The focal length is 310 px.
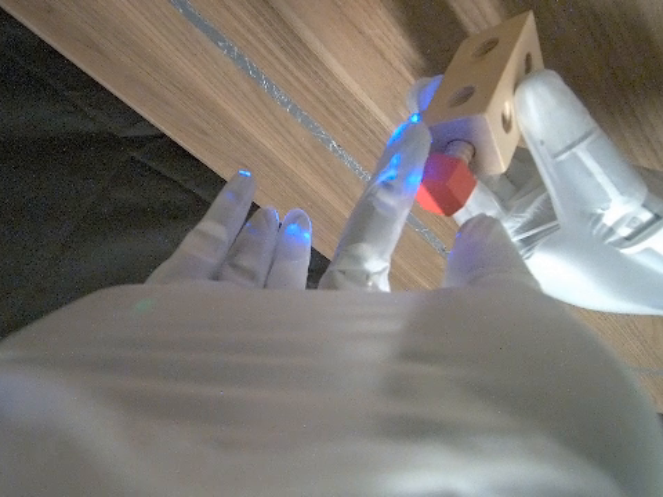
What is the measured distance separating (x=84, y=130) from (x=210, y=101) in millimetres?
228

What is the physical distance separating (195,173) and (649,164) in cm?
55.9

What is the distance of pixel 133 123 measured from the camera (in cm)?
48.1

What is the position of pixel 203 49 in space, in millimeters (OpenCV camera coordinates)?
(-142, -203, 330)

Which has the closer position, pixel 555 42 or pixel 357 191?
pixel 555 42

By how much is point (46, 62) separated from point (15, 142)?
0.394ft

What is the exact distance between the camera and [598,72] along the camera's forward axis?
0.239m

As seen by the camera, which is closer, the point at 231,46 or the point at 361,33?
the point at 361,33

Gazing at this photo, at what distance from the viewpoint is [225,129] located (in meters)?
0.431

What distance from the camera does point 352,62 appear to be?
0.290 m

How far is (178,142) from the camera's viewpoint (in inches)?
19.91

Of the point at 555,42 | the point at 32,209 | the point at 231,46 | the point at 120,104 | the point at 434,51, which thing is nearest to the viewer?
the point at 555,42

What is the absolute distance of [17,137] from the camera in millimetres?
388

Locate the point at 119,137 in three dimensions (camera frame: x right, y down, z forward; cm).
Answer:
(-34.8, -16.8, 46.9)

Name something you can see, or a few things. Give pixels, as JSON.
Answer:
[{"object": "red-headed screw", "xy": [445, 182]}]

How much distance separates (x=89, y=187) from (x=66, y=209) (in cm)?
4.4

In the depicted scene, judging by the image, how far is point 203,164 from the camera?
539mm

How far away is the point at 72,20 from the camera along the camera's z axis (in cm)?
35.8
